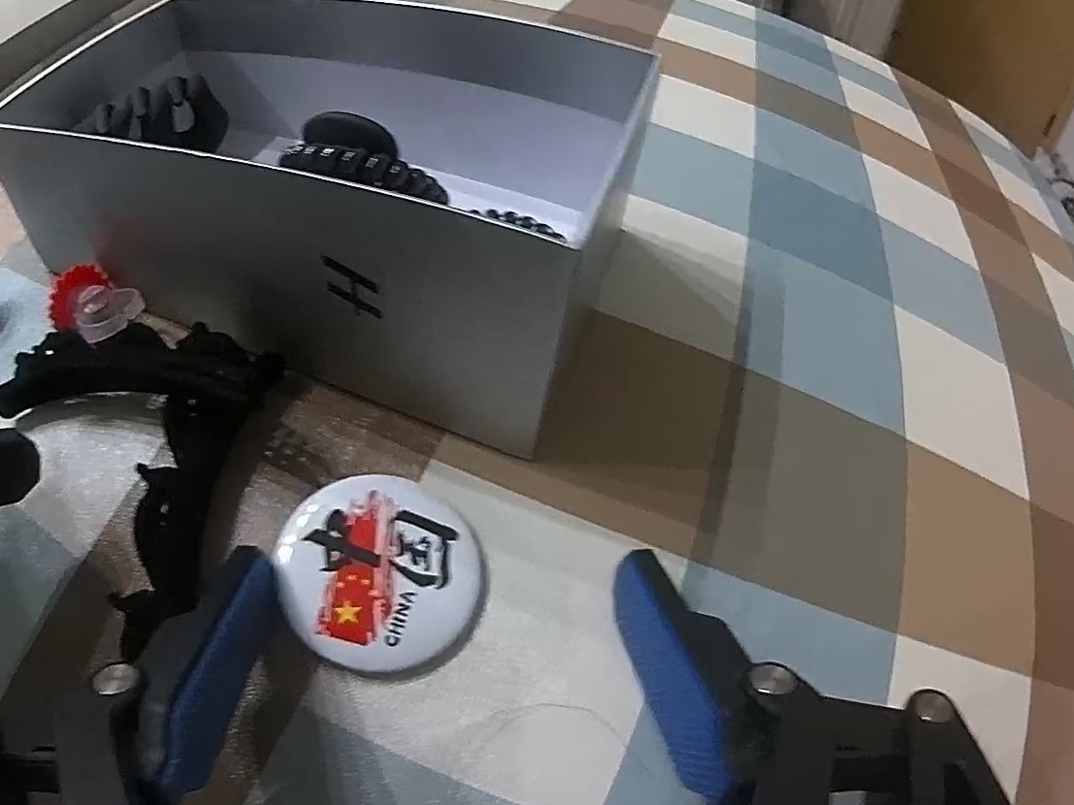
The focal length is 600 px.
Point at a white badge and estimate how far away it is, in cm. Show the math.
Location: (379, 568)
Edges: (282, 605), (476, 541)
Span in the image = sqrt((476 - 282)^2 + (605 - 541)^2) = 204 px
Actual span: about 4.2 cm
Depth = focal length * actual span / span in the image = 600 * 4.2 / 204 = 12.4 cm
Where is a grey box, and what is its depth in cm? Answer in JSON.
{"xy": [439, 310], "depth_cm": 11.1}
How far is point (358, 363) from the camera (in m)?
0.14
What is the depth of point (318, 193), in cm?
9.9
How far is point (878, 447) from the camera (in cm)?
14.3
